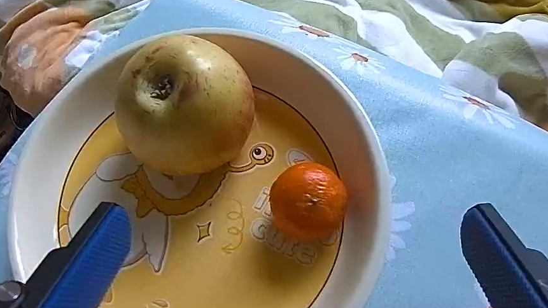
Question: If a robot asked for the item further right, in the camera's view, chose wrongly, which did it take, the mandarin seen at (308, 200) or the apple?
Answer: The apple.

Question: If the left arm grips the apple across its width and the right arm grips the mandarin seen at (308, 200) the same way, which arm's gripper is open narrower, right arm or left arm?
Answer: Right arm.

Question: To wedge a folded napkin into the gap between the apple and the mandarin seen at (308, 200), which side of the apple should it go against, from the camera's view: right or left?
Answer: Right.

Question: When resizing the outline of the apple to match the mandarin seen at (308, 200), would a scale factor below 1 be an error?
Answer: No.

